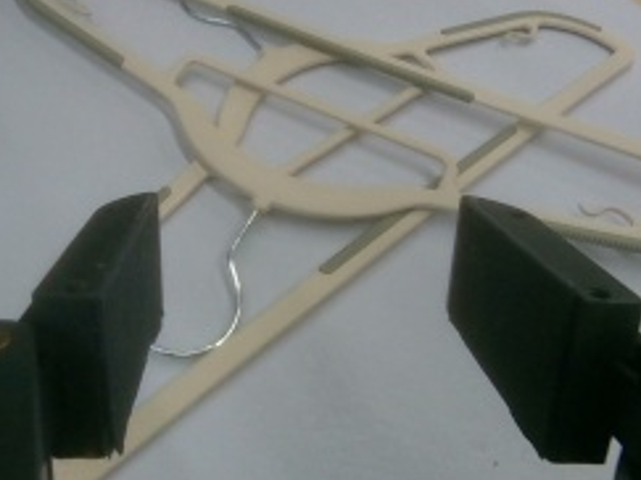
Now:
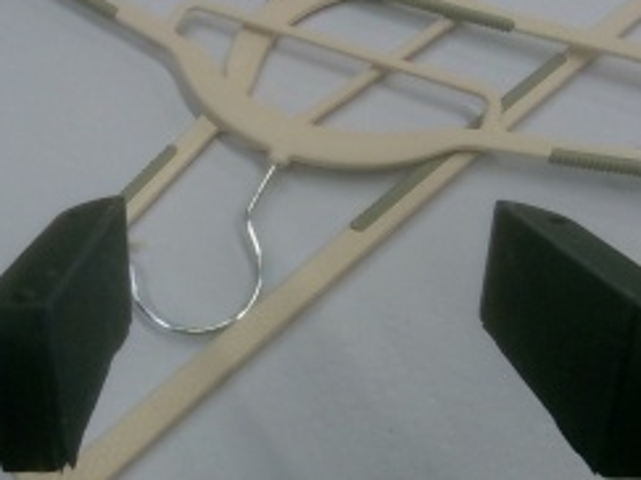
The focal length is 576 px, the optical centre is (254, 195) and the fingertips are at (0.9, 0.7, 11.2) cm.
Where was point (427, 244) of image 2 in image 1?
[385, 289]
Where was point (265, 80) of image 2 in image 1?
[252, 132]
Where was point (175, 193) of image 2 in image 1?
[167, 231]
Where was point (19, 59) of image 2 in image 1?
[33, 98]
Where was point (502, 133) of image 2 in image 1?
[456, 194]
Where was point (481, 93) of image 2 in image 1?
[440, 157]
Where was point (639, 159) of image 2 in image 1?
[571, 224]
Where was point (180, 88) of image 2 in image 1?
[176, 135]
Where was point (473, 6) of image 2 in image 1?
[439, 77]
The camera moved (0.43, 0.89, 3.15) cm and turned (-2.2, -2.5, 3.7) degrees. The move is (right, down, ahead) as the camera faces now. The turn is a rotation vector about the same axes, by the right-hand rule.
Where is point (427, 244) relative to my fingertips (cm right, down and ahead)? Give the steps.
Same point in image 1: (385, 289)
Lens distortion: small
Corrected for the turn = (385, 289) rotated by (2.2, 2.5, -3.7) degrees = (416, 258)
Disparity in y = 258 - 244 = 14 px
Pixels from centre = 258 - 195 = 63 px
Depth = (focal length * move down - pixels from centre * move ahead) / disparity = (576 * 0.89 - 63 * 3.15) / 14 = (512.64 - 198.45) / 14 = 314.19 / 14 = 22.4 cm
Right of the camera = (x - centre x) * depth / focal length = (427 - 254) * 22.4 / 576 = 6.7 cm
Down from the camera = (y - centre y) * depth / focal length = (244 - 195) * 22.4 / 576 = 1.9 cm
Offset = (right, down, depth) - fingertips = (6.7, 1.9, 22.4) - (0.9, 0.7, 11.2) = (5.8, 1.2, 11.2) cm
Between the fingers? no
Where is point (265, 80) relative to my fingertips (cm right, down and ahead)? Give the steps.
Same point in image 1: (252, 132)
Lens distortion: small
Corrected for the turn = (252, 132) rotated by (2.2, 2.5, -3.7) degrees = (272, 109)
Disparity in y = 109 - 80 = 29 px
Pixels from centre = 109 - 195 = -86 px
Depth = (focal length * move down - pixels from centre * move ahead) / disparity = (576 * 0.89 - (-86) * 3.15) / 29 = (512.64 - (-270.9)) / 29 = 783.54 / 29 = 27.0 cm
Right of the camera = (x - centre x) * depth / focal length = (265 - 254) * 27.0 / 576 = 0.5 cm
Down from the camera = (y - centre y) * depth / focal length = (80 - 195) * 27.0 / 576 = -5.4 cm
Offset = (right, down, depth) - fingertips = (0.5, -5.4, 27.0) - (0.9, 0.7, 11.2) = (-0.4, -6.1, 15.8) cm
Between the fingers? no
